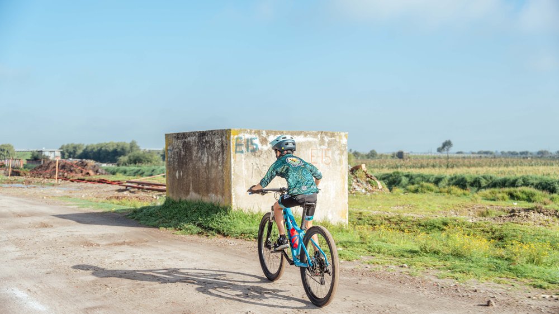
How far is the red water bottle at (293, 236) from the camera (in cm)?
569.5
